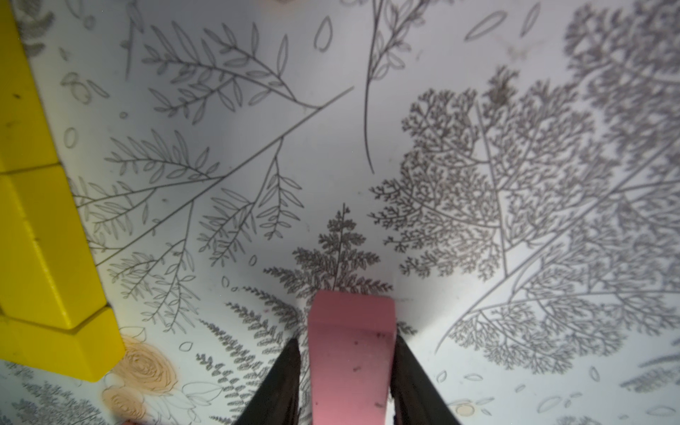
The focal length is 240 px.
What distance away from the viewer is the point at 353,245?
8.3 cm

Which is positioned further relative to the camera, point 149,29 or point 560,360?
point 560,360

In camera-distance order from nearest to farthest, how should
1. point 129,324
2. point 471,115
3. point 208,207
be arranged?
point 471,115 → point 208,207 → point 129,324

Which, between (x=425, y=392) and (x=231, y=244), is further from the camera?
(x=231, y=244)

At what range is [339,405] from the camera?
95 millimetres

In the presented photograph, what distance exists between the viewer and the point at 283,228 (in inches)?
3.31

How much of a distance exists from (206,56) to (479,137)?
0.079 meters

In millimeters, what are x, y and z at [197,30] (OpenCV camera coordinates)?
(-40, -47, 65)

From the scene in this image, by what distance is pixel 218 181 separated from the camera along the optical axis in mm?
81

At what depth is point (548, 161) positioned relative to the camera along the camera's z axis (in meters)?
0.065

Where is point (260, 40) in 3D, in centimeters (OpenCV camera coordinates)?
(-2.2, -4.3, 6.4)

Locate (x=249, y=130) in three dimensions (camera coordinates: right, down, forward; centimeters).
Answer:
(-2.9, -2.4, 7.3)

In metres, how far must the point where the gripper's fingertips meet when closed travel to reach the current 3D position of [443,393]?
0.049

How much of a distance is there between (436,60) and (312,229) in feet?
0.190

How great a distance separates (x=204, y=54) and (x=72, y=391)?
204 millimetres

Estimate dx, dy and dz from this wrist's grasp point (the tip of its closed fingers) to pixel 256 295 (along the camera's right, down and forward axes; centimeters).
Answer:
(-3.6, -2.0, 0.2)

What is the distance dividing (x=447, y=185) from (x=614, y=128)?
42 millimetres

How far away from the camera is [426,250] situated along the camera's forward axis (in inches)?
3.14

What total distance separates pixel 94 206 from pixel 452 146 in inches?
5.09

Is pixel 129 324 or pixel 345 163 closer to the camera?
pixel 345 163

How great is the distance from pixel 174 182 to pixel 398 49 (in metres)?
0.081

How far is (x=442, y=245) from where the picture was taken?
79 millimetres

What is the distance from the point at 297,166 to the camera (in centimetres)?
7.5

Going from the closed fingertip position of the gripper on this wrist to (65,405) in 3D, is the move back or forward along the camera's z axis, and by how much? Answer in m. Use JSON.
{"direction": "forward", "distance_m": 0.057}

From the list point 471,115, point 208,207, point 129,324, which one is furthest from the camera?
point 129,324

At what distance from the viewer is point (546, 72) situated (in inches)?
2.30

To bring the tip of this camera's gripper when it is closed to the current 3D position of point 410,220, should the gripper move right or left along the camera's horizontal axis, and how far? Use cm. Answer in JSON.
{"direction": "right", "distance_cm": 2.1}
